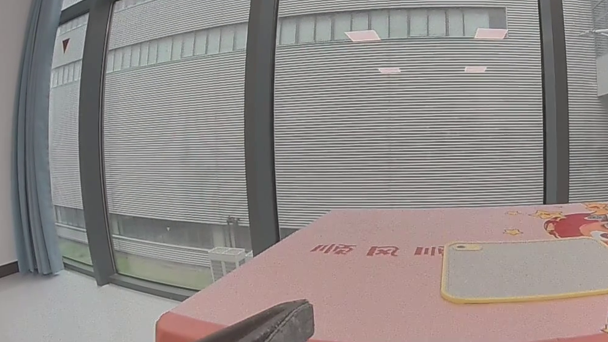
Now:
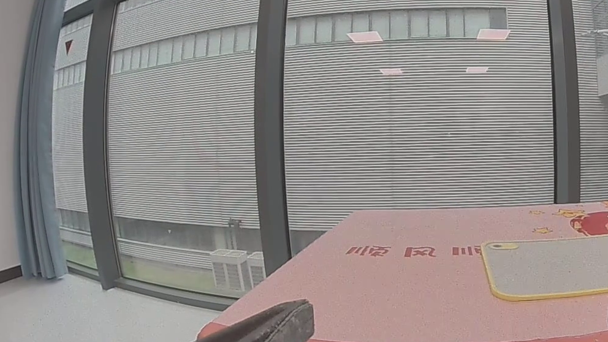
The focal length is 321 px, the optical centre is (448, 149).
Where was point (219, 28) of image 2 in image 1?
[218, 26]
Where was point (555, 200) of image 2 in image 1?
[544, 200]
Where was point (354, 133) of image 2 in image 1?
[346, 132]
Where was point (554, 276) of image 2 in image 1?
[510, 280]
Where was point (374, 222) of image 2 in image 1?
[351, 220]
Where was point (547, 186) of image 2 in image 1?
[540, 186]
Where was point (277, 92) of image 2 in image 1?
[271, 91]
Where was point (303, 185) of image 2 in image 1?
[297, 183]
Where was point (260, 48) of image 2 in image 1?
[251, 47]
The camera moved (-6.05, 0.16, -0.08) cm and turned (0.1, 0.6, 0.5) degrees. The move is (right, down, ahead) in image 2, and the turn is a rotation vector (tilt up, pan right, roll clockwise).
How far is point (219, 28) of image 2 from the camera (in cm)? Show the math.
In image 1: (218, 26)
Lens distortion: too large to triangulate
Estimated depth ≈ 153.2 cm
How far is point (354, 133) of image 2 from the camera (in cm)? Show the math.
In image 1: (346, 132)
Lens distortion: small
Without the rotation = (346, 132) rotated by (-0.1, -0.6, -0.5) degrees = (342, 133)
Disparity in x = 342 − 354 = -12 px
Pixels from centre = 342 − 448 = -106 px
Depth = (focal length × move right − pixels from centre × move ahead) ÷ disparity = (321 × (-6.05) − (-106) × (-0.08)) ÷ (-12) = (-1942.05 − 8.48) ÷ (-12) = -1950.53 ÷ (-12) = 162.5 cm
